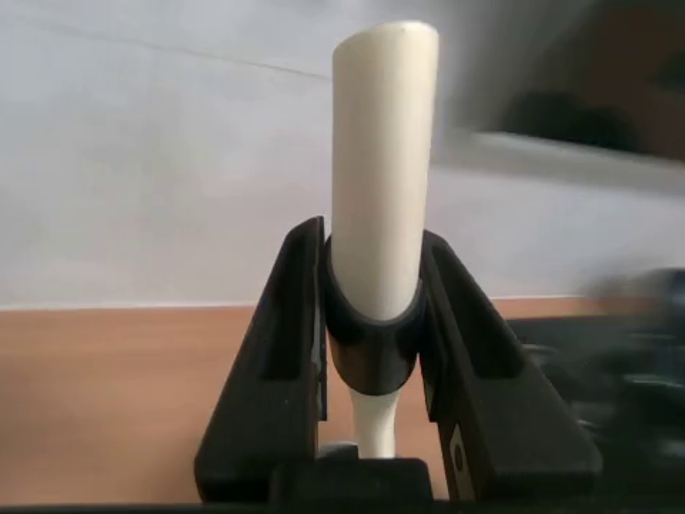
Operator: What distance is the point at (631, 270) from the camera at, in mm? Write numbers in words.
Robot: one thousand two hundred sixty-six millimetres
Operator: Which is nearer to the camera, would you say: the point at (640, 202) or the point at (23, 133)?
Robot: the point at (23, 133)
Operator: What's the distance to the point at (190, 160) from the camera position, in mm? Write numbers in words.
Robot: six hundred thirty-four millimetres
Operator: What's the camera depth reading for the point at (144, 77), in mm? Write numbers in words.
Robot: five hundred fifty-five millimetres
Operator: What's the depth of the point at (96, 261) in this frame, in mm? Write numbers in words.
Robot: six hundred sixty-nine millimetres
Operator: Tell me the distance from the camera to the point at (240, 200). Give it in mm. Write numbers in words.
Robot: six hundred ninety-seven millimetres
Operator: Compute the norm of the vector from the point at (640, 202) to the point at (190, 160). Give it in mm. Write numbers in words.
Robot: one thousand eleven millimetres
